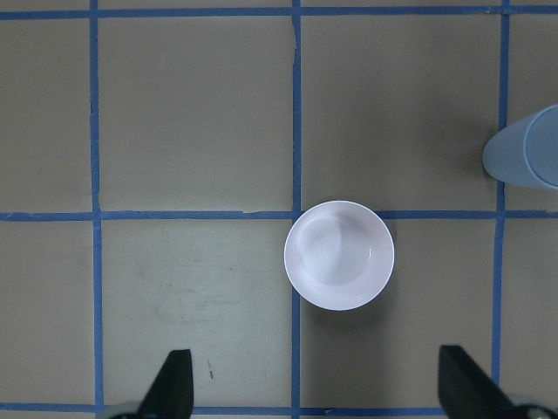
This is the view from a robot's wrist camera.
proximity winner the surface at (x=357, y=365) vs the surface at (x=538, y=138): The surface at (x=538, y=138)
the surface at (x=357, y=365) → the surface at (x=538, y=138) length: 31.4 cm
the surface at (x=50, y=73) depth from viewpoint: 48.2 cm
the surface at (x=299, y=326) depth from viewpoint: 48.9 cm
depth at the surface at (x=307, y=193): 48.2 cm
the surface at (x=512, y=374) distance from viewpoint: 48.6 cm
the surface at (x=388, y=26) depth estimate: 47.1 cm
